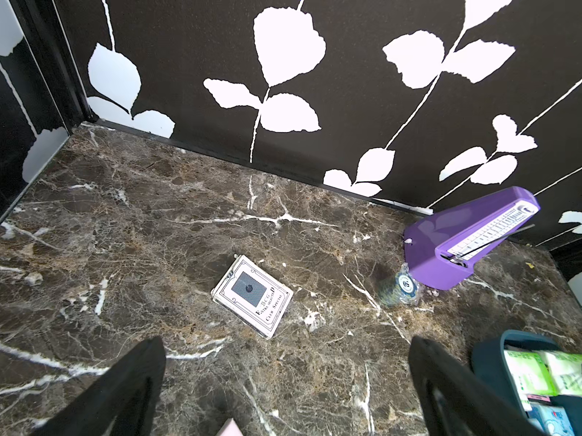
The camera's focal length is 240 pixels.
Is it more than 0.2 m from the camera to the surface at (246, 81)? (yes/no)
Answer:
Yes
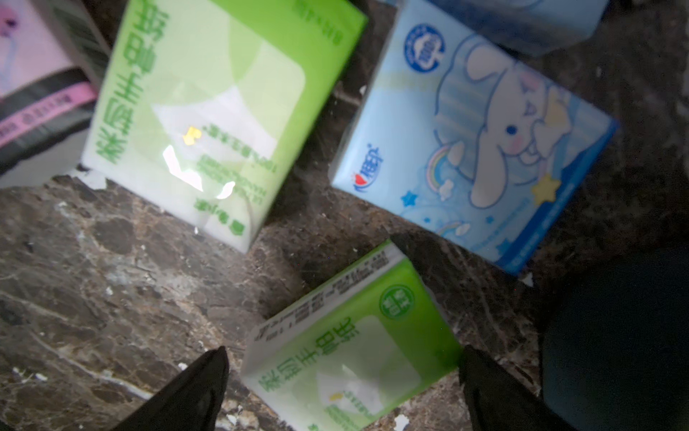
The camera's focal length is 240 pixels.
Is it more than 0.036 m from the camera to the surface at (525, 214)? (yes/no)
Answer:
Yes
